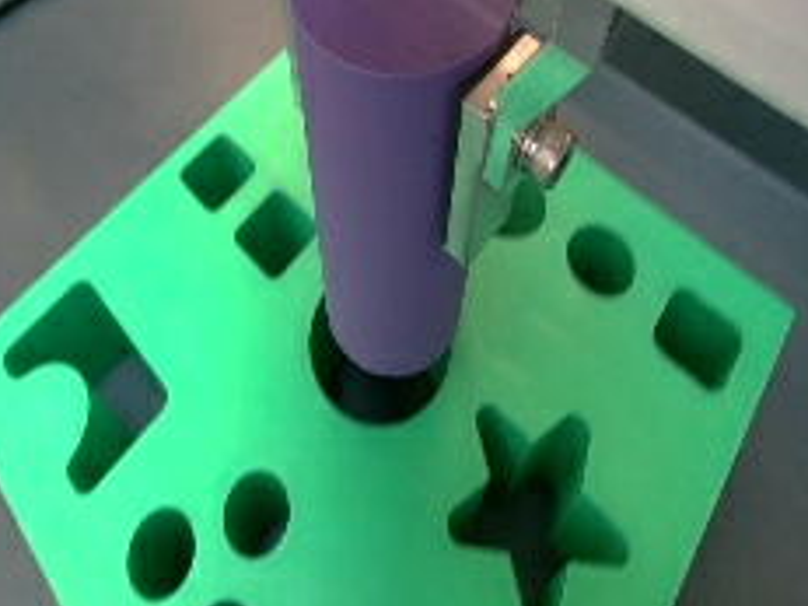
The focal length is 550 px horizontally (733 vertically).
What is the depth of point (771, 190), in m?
0.29
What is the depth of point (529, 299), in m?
0.21
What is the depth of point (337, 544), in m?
0.17
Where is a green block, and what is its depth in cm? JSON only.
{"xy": [526, 541], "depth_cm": 21.7}
